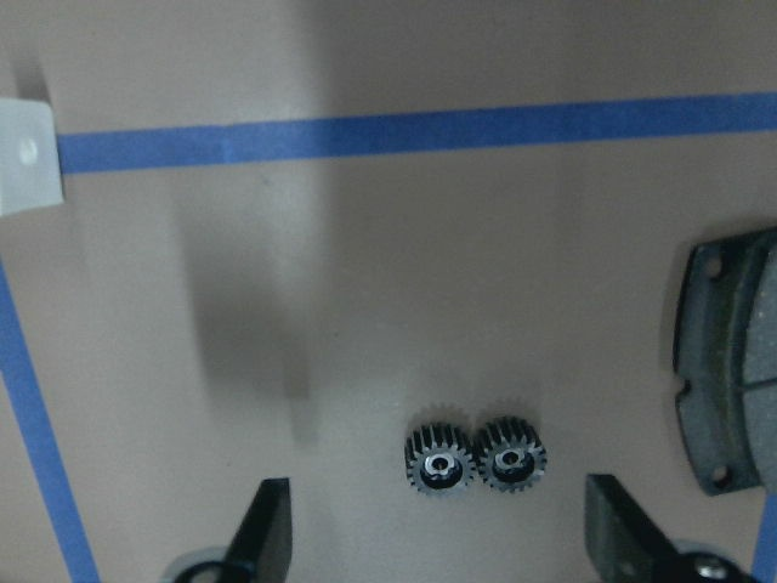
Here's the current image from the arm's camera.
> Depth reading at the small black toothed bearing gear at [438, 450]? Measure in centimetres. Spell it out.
eighteen centimetres
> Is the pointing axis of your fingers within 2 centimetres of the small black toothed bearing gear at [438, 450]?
yep
